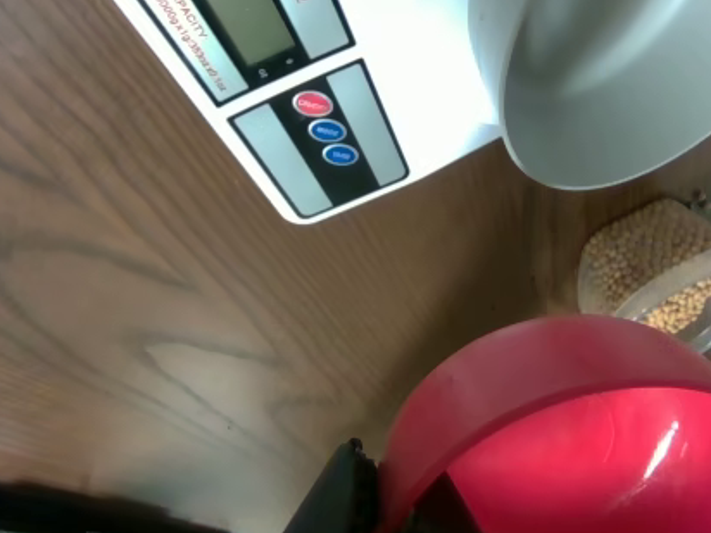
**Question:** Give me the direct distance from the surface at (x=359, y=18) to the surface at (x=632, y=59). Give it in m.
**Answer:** 0.110

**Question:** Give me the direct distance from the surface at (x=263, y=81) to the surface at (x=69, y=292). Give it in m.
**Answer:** 0.145

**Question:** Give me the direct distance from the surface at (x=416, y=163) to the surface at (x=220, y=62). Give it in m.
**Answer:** 0.097

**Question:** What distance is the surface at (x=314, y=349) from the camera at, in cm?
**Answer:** 38.3

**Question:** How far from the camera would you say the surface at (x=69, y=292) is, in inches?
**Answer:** 10.7

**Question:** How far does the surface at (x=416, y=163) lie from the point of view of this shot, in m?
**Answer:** 0.253

